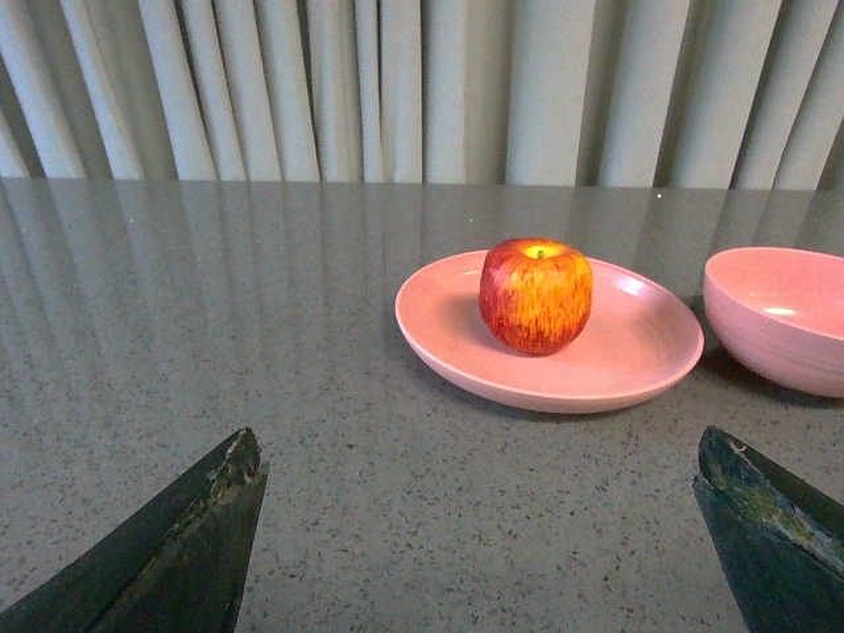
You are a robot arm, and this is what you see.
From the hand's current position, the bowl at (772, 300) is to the right.
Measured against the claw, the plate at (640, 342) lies right.
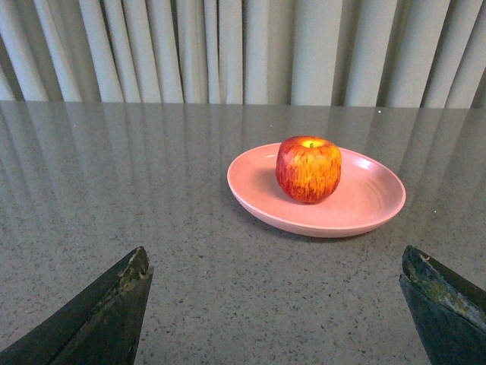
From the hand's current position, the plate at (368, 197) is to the right.
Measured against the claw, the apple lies right.
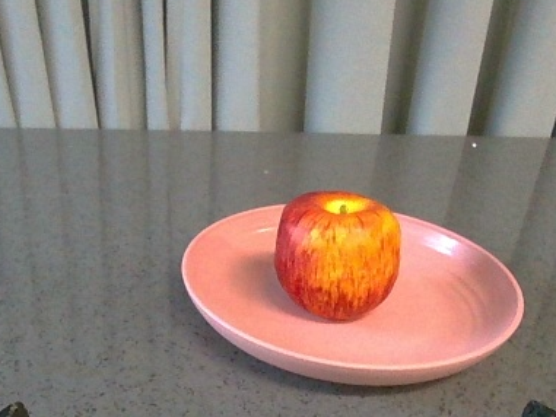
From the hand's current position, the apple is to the right.
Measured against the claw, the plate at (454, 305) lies right.
